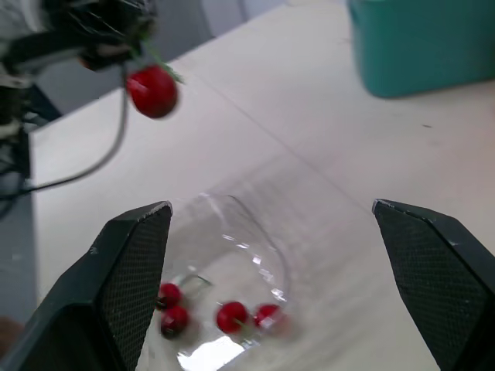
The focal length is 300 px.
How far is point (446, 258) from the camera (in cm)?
6.6
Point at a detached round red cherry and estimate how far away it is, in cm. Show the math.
Position in the image: (174, 322)
Endpoints: (162, 316), (185, 328)
Size in pixels = sqrt((185 - 162)**2 + (328 - 316)**2) = 26 px
Physical size ~ 2.6 cm
Depth = focal length * physical size / size in pixels = 300 * 2.6 / 26 = 30.0 cm
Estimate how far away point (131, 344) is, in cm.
6.8
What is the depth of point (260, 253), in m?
0.349
